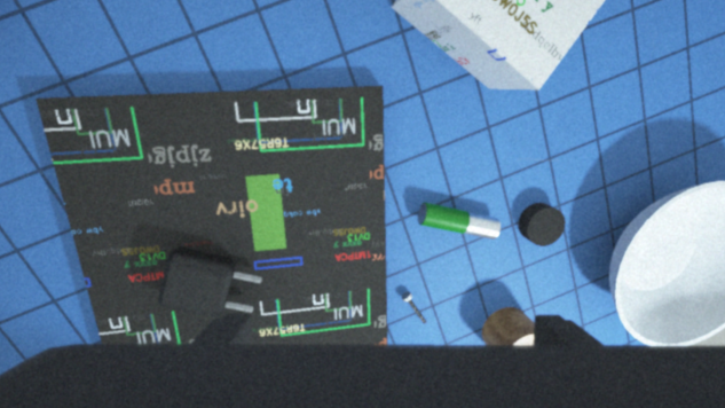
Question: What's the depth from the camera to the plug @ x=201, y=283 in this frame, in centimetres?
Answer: About 20.8 centimetres.

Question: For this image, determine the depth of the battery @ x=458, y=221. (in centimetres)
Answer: It's roughly 23.7 centimetres from the lens.

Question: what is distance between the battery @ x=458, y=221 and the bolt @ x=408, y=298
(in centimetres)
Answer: About 6.0 centimetres apart.

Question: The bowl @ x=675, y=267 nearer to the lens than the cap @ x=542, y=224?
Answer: No.

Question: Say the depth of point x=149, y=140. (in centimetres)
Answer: Its depth is about 20.0 centimetres.

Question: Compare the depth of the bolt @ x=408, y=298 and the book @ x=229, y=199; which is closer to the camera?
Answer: The nearer one is the book.

